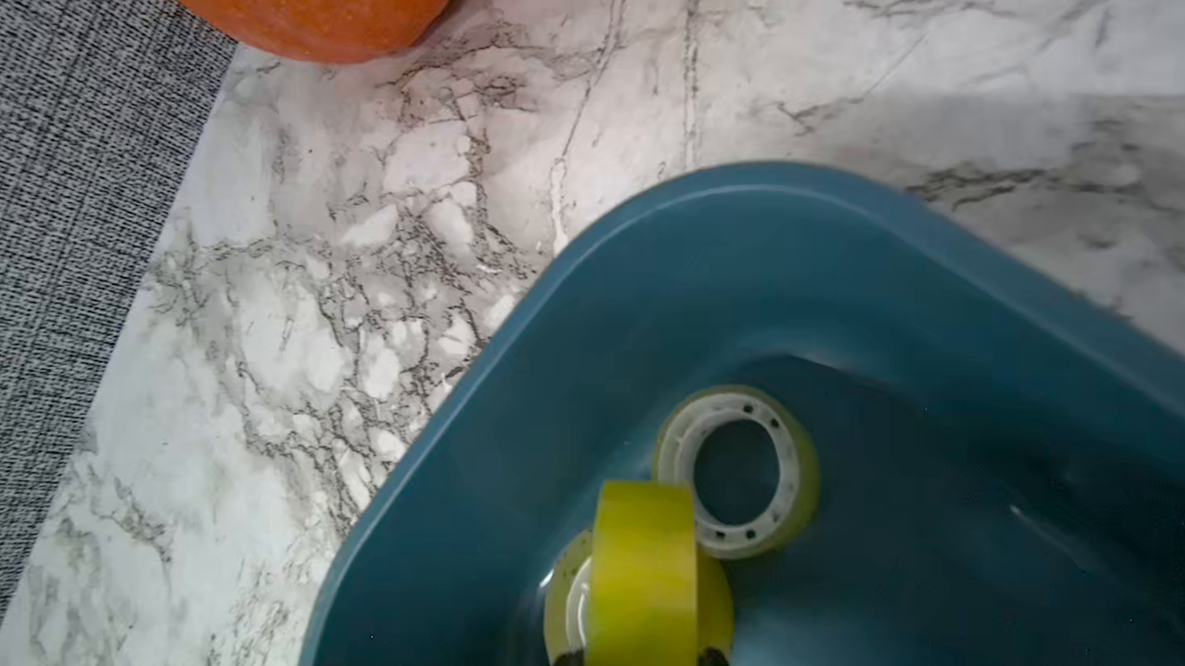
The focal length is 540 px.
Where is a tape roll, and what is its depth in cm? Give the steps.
Position in the image: (644, 593)
Edges: (588, 621), (697, 624)
Span in pixels = √((697 - 588)² + (624 - 621)²) = 109 px
Real span ≈ 1.7 cm
Depth = focal length × real span / span in pixels = 540 × 1.7 / 109 = 8.4 cm
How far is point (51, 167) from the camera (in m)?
0.367
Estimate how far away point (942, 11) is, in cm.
14.8
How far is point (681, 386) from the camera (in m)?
0.150
